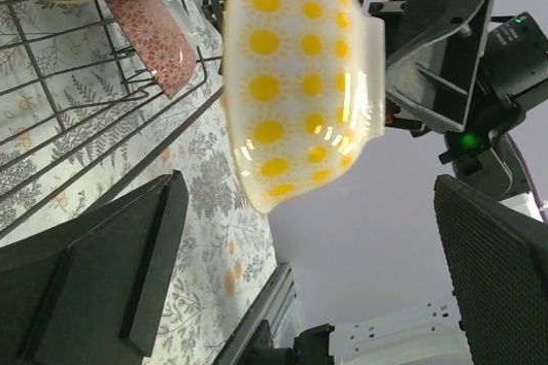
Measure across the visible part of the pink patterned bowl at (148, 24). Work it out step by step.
True size ≈ 4.7 cm
Edge pixels: (135, 50), (177, 22)
Size in the image = √((177 − 135)² + (50 − 22)²) = 50 px
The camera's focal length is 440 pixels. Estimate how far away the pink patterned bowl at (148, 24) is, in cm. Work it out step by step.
Depth = focal length × true size / size in the image = 440 × 4.7 / 50 = 41.4 cm
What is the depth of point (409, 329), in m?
0.561
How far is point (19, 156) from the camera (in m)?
0.340
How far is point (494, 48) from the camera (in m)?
0.345
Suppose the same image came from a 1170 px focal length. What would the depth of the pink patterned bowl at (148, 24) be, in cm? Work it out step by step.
Depth = focal length × true size / size in the image = 1170 × 4.7 / 50 = 110.0 cm
